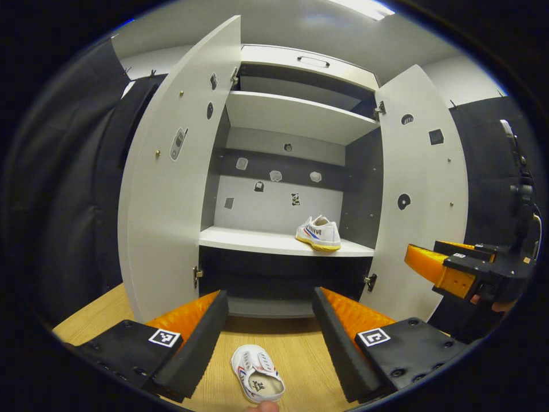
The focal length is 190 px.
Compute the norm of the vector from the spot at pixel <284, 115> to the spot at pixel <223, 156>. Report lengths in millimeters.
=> Roughly 288 mm
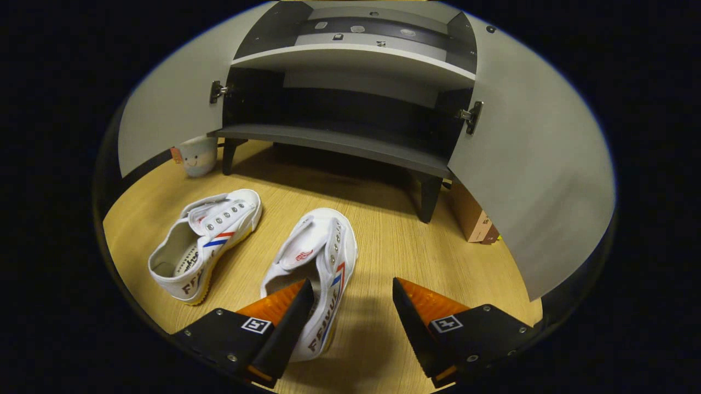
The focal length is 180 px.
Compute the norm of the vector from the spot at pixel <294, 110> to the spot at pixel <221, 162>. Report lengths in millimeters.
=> Roughly 305 mm
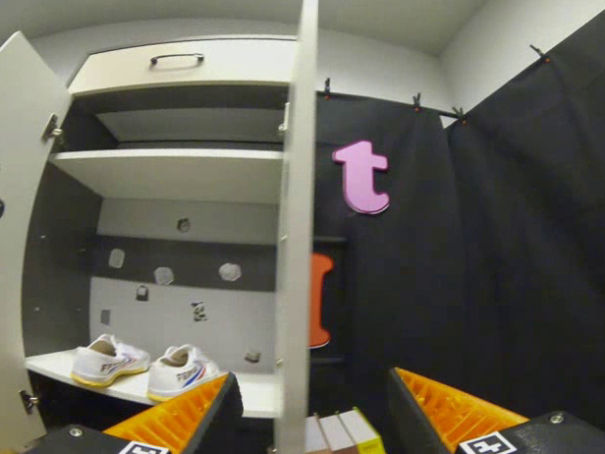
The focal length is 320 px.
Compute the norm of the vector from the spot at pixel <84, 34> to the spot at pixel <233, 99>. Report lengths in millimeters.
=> Roughly 2356 mm
